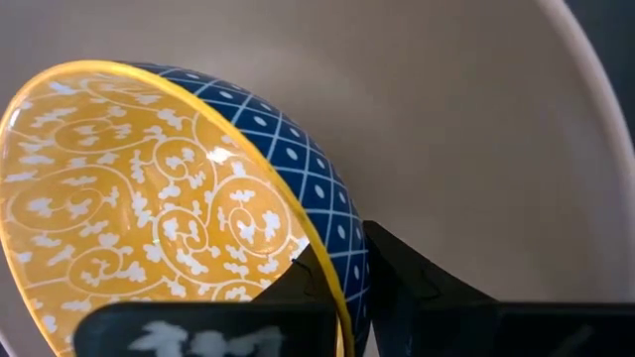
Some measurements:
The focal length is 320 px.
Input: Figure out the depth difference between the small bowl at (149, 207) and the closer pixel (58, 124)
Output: Roughly 2.8 cm.
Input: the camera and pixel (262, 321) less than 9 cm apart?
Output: yes
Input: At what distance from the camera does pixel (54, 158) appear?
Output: Around 11.2 cm.
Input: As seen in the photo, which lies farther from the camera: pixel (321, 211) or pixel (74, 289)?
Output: That's pixel (74, 289).
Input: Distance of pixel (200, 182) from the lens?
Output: It's 13.2 cm away.
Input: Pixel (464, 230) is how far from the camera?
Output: Around 12.9 cm.
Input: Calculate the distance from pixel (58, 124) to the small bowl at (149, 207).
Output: It's about 4.4 cm.
